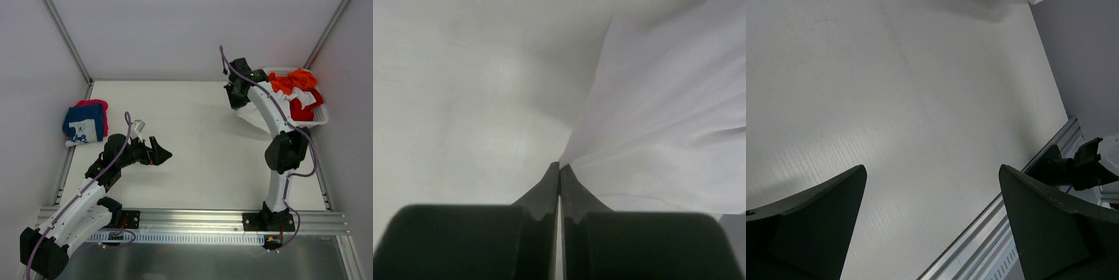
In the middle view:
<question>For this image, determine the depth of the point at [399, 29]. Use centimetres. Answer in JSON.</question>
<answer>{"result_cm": 28.5}</answer>
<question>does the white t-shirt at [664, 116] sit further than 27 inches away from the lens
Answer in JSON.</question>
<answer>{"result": false}</answer>
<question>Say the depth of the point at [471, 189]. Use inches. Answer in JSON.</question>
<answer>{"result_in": 14.5}</answer>
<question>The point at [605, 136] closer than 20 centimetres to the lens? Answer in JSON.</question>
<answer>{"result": false}</answer>
